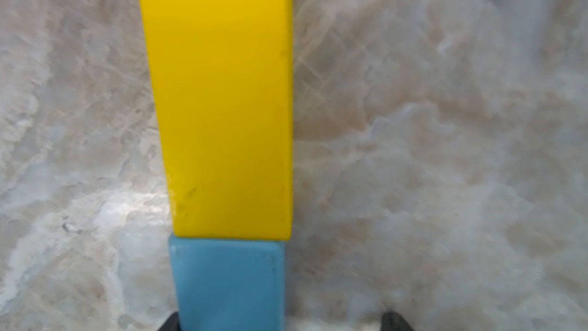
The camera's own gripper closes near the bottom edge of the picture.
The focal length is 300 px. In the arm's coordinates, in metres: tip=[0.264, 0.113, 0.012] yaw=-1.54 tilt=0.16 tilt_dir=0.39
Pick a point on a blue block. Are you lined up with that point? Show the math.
Blue block: at (229, 309)
Where the gripper would land: (292, 330)
Error right in the picture ~ -0.016 m
Error up in the picture ~ 0.017 m
Picture right, in the arm's axes = (cos(yaw), sin(yaw)) = (cos(-1.54), sin(-1.54)) = (0.031, -1.000)
Picture up, in the arm's axes = (-sin(yaw), cos(yaw)) = (1.000, 0.031)
Move = error right * picture right + error up * picture up = -0.016 * (0.031, -1.000) + 0.017 * (1.000, 0.031) = (0.017, 0.017) m
New position = tip + move = (0.264, 0.113) + (0.017, 0.017) = (0.281, 0.130) m
Length of the move = sqrt(0.017**2 + 0.017**2) = 0.024 m
Lined up (within 0.02 m)? 0.024 >= 0.02, so no
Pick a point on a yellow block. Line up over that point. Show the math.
Yellow block: at (223, 83)
Where the gripper would land: (292, 330)
Error right in the picture ~ -0.014 m
Error up in the picture ~ 0.071 m
Picture right, in the arm's axes = (cos(yaw), sin(yaw)) = (cos(-1.54), sin(-1.54)) = (0.031, -1.000)
Picture up, in the arm's axes = (-sin(yaw), cos(yaw)) = (1.000, 0.031)
Move = error right * picture right + error up * picture up = -0.014 * (0.031, -1.000) + 0.071 * (1.000, 0.031) = (0.071, 0.016) m
New position = tip + move = (0.264, 0.113) + (0.071, 0.016) = (0.335, 0.129) m
Length of the move = sqrt(0.071**2 + 0.016**2) = 0.073 m
Lined up already (within 0.02 m)? 0.073 >= 0.02, so no
